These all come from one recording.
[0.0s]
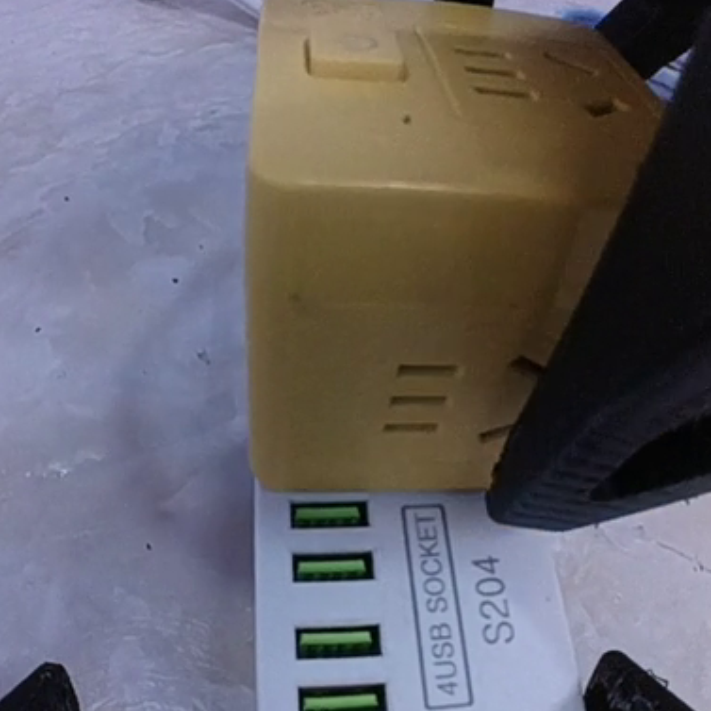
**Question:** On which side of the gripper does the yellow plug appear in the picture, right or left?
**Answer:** Right

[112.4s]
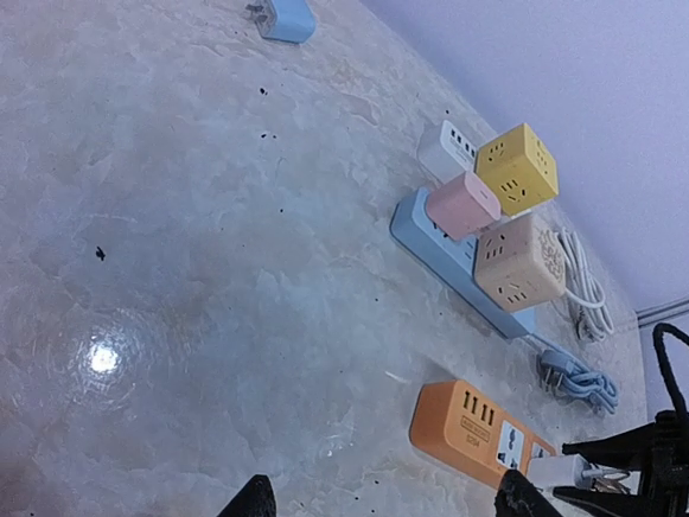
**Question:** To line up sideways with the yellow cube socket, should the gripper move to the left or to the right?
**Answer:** Right

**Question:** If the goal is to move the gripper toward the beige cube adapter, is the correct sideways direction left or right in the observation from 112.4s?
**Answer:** Right

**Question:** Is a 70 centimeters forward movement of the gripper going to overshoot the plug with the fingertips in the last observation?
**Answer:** Yes

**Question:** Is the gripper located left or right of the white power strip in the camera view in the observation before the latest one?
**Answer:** Left

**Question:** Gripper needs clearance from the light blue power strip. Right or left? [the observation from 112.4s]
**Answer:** Left

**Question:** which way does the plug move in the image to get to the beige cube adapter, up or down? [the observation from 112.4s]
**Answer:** Down

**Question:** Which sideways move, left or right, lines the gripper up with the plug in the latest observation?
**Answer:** Right

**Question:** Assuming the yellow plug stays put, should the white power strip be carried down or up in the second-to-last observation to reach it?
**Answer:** Up

